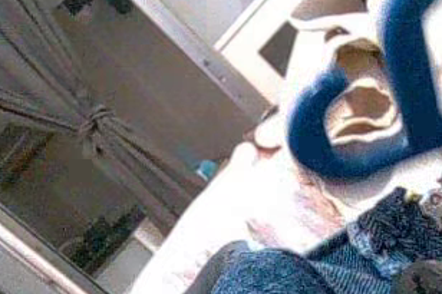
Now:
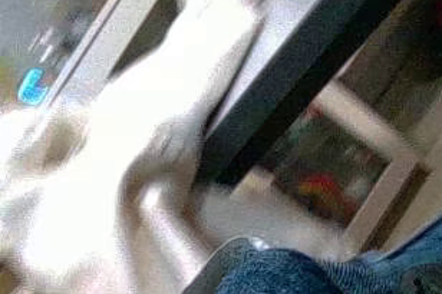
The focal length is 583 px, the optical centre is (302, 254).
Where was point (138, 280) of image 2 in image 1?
out of view
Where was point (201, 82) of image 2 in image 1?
out of view
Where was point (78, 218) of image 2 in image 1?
out of view
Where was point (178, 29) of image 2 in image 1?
out of view
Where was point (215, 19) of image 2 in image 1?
out of view
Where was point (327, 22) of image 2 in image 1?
out of view
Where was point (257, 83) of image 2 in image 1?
out of view
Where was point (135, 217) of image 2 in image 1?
out of view
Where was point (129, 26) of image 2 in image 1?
out of view
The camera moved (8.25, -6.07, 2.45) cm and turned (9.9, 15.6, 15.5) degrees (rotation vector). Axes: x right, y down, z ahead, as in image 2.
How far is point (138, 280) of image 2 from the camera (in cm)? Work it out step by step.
Same point in image 1: out of view, so can't triangulate
Depth ~ 25.7 cm
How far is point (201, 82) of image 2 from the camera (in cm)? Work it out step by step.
Same point in image 1: out of view, so can't triangulate
Depth ~ 31.8 cm
